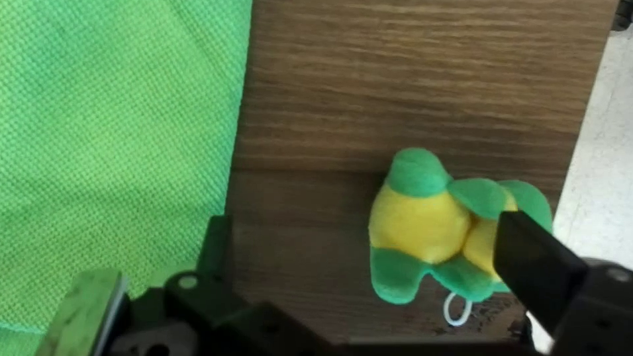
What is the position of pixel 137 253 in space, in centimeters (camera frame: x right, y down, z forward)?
(-6.7, 2.8, 17.9)

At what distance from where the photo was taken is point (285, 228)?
0.199 metres

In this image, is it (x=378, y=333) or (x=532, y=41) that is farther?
(x=378, y=333)

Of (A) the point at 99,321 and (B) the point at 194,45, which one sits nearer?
(A) the point at 99,321

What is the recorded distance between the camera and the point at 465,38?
180mm

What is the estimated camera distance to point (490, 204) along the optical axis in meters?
0.160

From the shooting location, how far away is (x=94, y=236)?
0.574ft

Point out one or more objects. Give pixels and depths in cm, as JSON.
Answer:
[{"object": "green toy", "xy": [444, 229], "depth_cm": 16.5}, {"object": "brown table", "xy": [410, 71], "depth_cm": 18.3}, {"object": "green cloth", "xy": [79, 124], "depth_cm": 16.6}]

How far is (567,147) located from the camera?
0.195 m

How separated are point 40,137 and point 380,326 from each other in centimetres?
15.6

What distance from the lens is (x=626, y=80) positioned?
0.939 metres

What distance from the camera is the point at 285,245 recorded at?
0.202 meters

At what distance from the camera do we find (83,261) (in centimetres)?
17.6

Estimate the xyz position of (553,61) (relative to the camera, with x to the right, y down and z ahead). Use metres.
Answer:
(0.087, -0.043, 0.185)

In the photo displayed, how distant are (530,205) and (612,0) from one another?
0.080 meters

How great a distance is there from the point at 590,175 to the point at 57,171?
1047 mm

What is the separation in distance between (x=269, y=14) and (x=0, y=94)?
0.094 metres

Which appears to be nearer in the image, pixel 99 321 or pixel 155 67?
pixel 99 321
